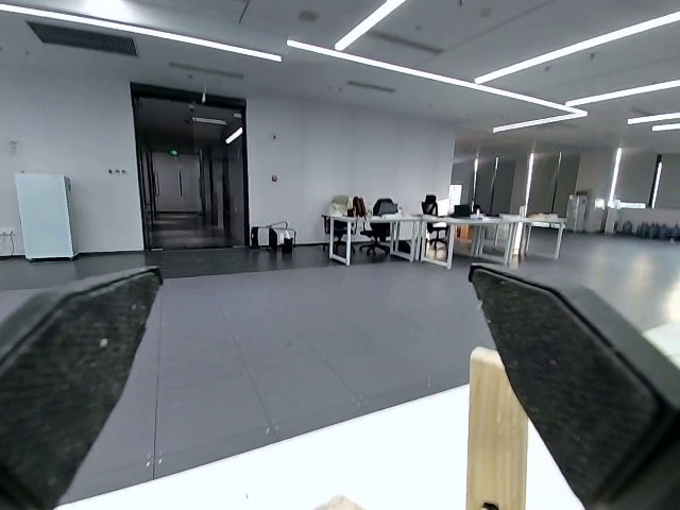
camera distance the spot at [474, 411] minus the spot at [51, 417]: 6.5 in
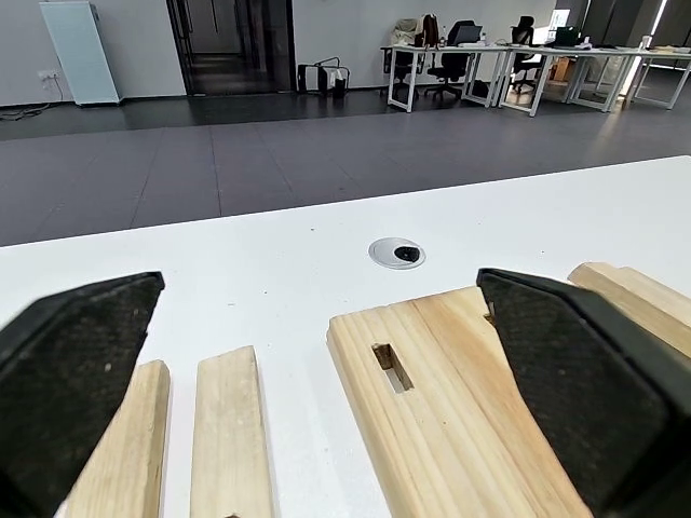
camera distance the spot at [120, 387] minus the spot at [15, 425]: 1.1 in
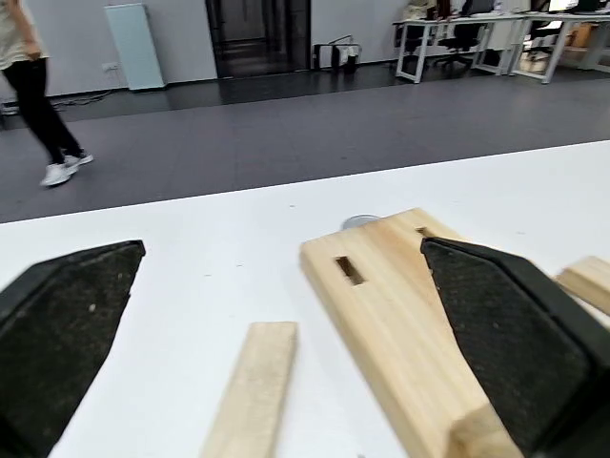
camera distance the spot at [345, 284] minus the spot at [81, 379]: 7.1 in
